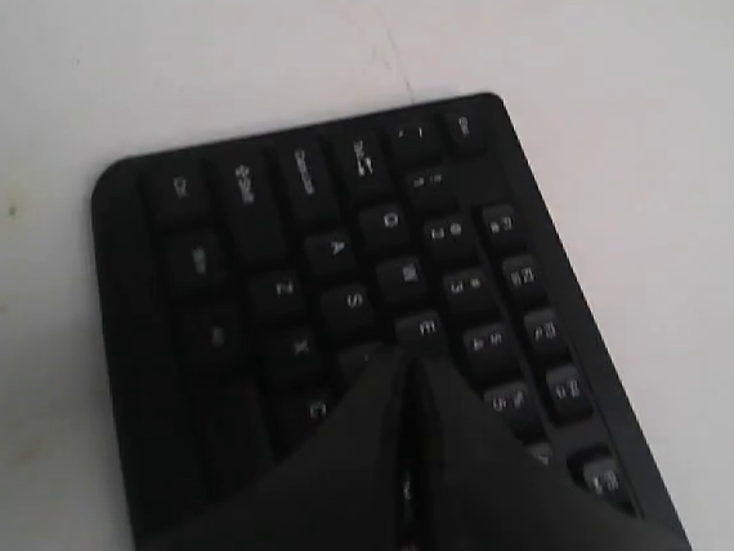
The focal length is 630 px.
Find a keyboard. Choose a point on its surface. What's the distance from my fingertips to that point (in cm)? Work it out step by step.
Where the fingertips would meet: pixel (406, 425), depth: about 12.0 cm
Keyboard: pixel (268, 259), depth: about 18.7 cm
Ahead = object depth - fingertip depth = 18.7 - 12.0 = 6.7 cm
Right of the fingertips: about -4.0 cm
Down from the fingertips: about -3.0 cm
Distance = sqrt(ahead^2 + right^2 + down^2) = sqrt(6.7^2 + (-4.0)^2 + (-3.0)^2) = 8.4 cm
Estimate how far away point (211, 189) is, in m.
0.193
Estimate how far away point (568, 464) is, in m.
0.183
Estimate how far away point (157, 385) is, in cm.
17.4
